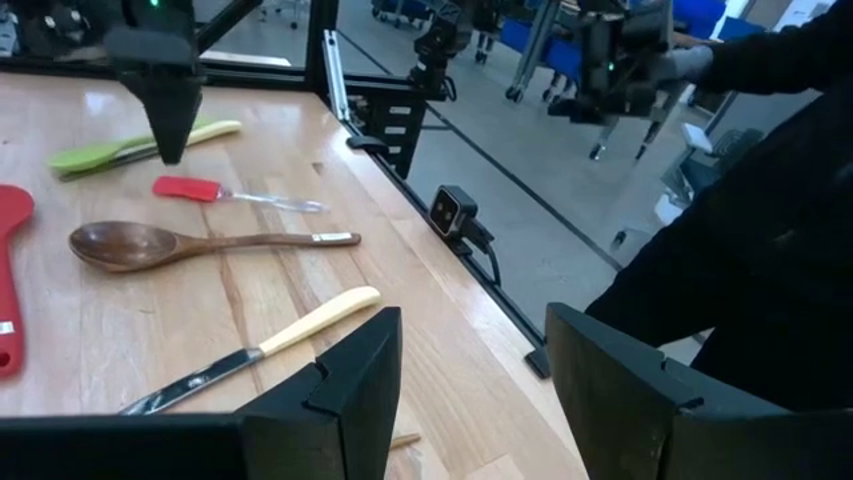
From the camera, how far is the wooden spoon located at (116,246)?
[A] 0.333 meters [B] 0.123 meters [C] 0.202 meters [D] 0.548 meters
[A] 0.333 meters
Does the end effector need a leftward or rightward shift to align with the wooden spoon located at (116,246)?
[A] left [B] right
[A] left
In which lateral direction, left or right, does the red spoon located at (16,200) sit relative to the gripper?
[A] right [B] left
[B] left
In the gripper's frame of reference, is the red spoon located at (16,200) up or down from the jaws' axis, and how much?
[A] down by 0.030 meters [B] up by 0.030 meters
[A] down by 0.030 meters
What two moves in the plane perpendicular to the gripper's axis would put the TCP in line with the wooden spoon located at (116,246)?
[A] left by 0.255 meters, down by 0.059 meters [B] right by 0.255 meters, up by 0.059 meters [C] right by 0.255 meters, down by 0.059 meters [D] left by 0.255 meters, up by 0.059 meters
[A] left by 0.255 meters, down by 0.059 meters
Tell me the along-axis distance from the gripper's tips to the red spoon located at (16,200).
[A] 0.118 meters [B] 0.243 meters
[B] 0.243 meters
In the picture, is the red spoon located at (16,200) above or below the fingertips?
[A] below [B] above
[B] above
